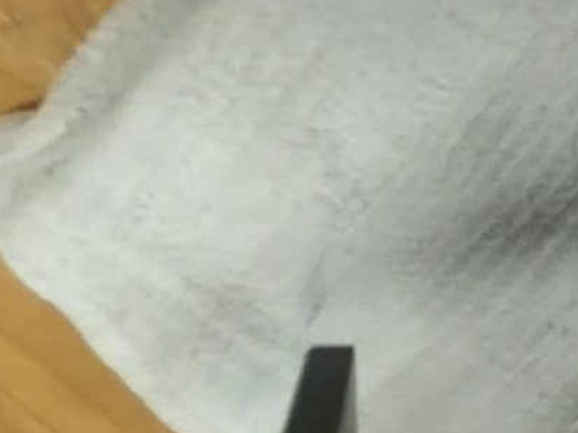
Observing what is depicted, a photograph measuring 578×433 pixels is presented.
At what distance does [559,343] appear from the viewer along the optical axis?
21.4 cm

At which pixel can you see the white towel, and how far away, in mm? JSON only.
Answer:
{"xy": [575, 153], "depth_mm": 195}

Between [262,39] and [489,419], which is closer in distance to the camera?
[262,39]

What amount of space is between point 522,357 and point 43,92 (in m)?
0.12

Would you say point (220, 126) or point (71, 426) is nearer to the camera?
point (220, 126)

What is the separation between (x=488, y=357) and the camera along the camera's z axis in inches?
8.58

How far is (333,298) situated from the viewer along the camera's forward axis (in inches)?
8.51

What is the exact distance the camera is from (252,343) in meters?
0.22

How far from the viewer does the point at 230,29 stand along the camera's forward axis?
0.19 meters

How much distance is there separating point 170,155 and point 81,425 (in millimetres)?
94

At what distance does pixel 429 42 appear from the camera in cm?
19.1

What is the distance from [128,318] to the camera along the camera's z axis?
0.22 meters

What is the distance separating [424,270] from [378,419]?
40 mm

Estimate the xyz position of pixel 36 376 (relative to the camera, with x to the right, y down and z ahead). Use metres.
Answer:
(-0.061, 0.040, 0.262)

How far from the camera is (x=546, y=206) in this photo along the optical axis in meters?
0.20

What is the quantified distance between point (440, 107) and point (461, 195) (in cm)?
1.9

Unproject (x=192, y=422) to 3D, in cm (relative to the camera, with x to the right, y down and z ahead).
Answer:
(-2.1, 4.7, 23.5)

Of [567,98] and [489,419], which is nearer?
[567,98]
